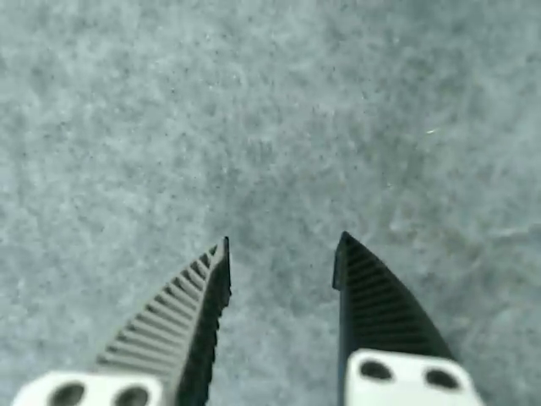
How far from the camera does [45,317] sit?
0.424 ft

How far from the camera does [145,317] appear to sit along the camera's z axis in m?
0.090

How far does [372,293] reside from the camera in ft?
0.322

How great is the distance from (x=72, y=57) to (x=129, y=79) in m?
0.019

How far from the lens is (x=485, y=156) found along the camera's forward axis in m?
0.129

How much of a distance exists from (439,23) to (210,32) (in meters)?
0.074

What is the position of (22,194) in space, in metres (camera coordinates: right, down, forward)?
(-0.077, -0.001, 0.124)

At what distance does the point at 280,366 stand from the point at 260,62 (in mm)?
104

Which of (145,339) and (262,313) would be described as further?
(262,313)

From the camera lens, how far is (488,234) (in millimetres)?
132

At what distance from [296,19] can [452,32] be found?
51mm

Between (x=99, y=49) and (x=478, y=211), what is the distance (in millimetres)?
135

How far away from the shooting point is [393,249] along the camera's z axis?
131 millimetres

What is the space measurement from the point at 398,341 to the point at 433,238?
58 mm

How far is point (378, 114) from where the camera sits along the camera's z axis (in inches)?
5.00

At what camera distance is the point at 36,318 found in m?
0.129

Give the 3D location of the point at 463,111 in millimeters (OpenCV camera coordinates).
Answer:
(67, -29, 127)

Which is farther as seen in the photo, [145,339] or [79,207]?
[79,207]

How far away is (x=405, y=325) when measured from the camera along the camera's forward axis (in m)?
0.087

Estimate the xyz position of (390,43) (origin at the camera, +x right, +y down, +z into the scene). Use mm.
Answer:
(42, -50, 125)

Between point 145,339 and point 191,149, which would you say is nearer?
point 145,339
